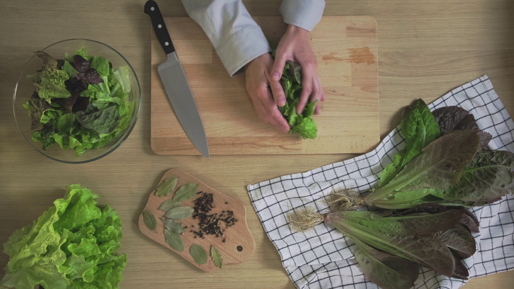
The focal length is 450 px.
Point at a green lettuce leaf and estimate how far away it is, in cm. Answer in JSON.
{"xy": [433, 165], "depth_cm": 83.4}
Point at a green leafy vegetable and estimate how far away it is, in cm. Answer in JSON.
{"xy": [391, 240], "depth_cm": 83.9}
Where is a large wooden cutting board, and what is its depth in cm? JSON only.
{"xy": [236, 107], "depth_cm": 88.3}
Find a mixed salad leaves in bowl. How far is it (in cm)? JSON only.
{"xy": [76, 100], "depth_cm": 78.2}
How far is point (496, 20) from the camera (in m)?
0.91
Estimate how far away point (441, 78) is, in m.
0.91
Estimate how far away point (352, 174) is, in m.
0.89
